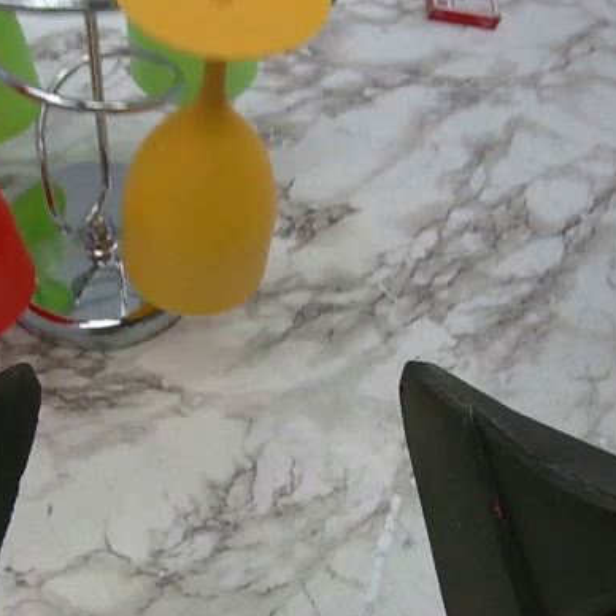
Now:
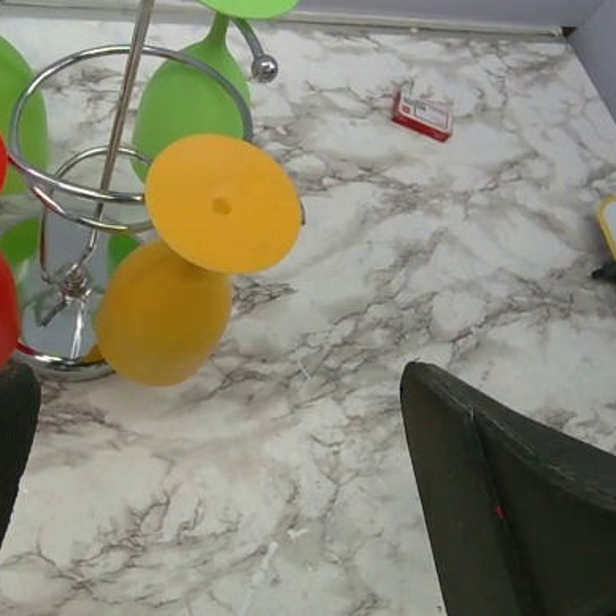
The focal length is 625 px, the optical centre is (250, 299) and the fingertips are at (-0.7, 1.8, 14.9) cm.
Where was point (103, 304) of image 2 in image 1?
[126, 221]
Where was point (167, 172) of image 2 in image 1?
out of view
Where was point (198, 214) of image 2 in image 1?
[191, 7]
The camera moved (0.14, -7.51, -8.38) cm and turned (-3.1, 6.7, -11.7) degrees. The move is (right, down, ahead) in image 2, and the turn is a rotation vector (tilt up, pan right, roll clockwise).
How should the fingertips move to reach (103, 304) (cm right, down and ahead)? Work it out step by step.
In image 1: (126, 221)
Lens distortion: small
With the camera's turn undone = (126, 221) rotated by (3.1, -6.7, 11.7) degrees = (70, 152)
Shift in y = 152 - 304 = -152 px
Pixels from centre = 152 - 299 = -147 px
Depth = (focal length × move down - pixels from centre × move ahead) / shift = (625 × (-7.51) - (-147) × (-8.38)) / (-152) = (-4693.75 - 1231.86) / (-152) = -5925.61 / (-152) = 39.0 cm
Right of the camera = (x - centre x) × depth / focal length = (103 - 250) × 39.0 / 625 = -9.2 cm
Down from the camera = (y - centre y) × depth / focal length = (304 - 299) × 39.0 / 625 = 0.3 cm
From the fingertips = (right, down, depth) - fingertips = (-9.2, 0.3, 39.0) - (-0.7, 1.8, 14.9) = (-8.5, -1.5, 24.1) cm
Would the fingertips close on that exact spot? no
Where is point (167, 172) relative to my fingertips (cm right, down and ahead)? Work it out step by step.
In image 1: out of view, so can't triangulate
Depth by eye ≈ 28.5 cm
Right of the camera = (x - centre x) × depth / focal length = (167 - 250) × 28.5 / 625 = -3.8 cm
Down from the camera = (y - centre y) × depth / focal length = (172 - 299) × 28.5 / 625 = -5.8 cm
From the fingertips = (right, down, depth) - fingertips = (-3.8, -5.8, 28.5) - (-0.7, 1.8, 14.9) = (-3.1, -7.6, 13.6) cm
Would the fingertips close on that exact spot? no
